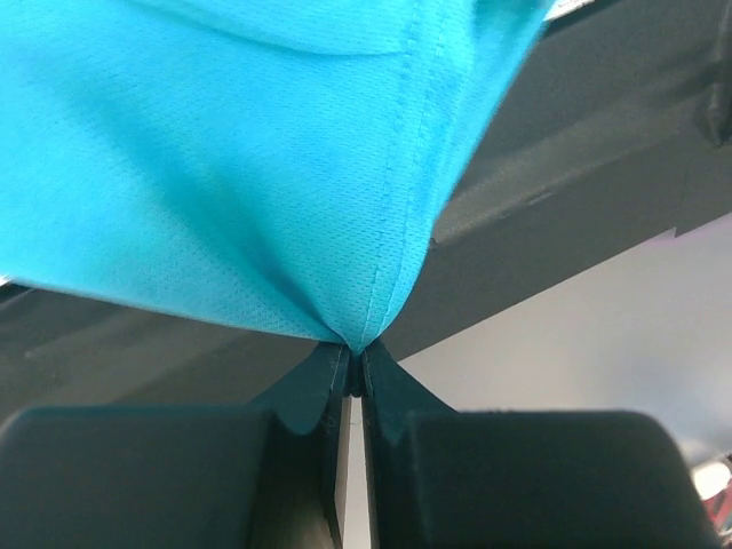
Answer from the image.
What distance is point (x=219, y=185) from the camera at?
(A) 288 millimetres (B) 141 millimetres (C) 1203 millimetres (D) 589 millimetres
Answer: B
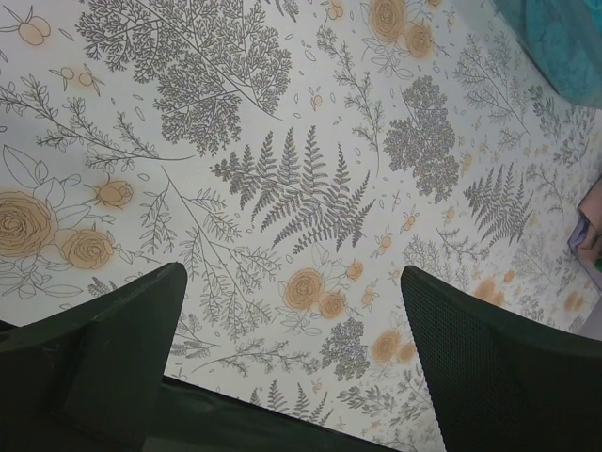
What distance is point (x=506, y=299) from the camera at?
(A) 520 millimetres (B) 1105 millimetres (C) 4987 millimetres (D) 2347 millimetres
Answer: A
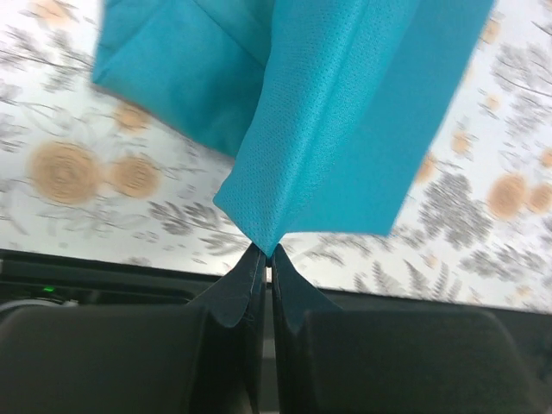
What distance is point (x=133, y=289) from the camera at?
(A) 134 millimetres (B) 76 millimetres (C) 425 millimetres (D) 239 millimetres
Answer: D
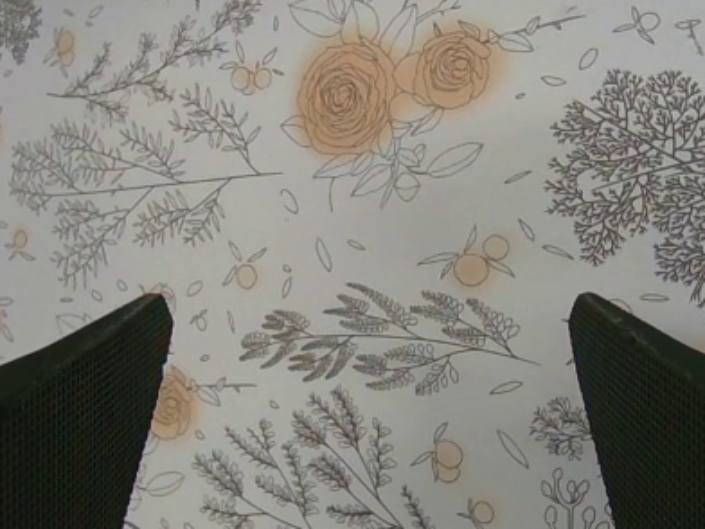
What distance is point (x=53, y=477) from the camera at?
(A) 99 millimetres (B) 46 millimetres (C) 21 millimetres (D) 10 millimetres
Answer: A
